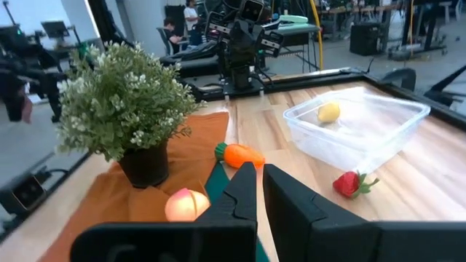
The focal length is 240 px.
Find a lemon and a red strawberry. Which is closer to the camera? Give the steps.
Lemon: pixel (329, 110), depth ≈ 48.3 cm
Red strawberry: pixel (350, 185), depth ≈ 29.7 cm
Compare the depths: 29.7 < 48.3
Closer: red strawberry
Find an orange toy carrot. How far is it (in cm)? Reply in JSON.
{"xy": [237, 153], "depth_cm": 38.9}
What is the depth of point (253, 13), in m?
0.55
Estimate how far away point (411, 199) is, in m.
0.29
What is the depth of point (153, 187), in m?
0.36
